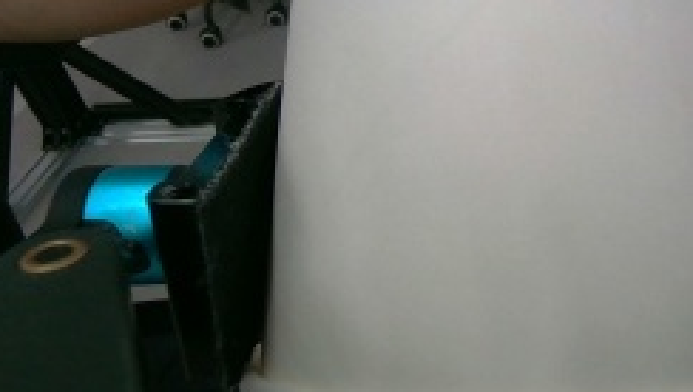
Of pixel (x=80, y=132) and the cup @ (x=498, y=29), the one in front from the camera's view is the cup @ (x=498, y=29).
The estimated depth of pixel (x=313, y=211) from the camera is 8.0 cm.
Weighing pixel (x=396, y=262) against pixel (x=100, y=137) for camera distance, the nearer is pixel (x=396, y=262).
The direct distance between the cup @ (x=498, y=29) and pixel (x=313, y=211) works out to 3.2 cm.
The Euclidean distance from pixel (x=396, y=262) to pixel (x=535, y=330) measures 1.7 cm.
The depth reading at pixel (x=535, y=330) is 6.5 cm.
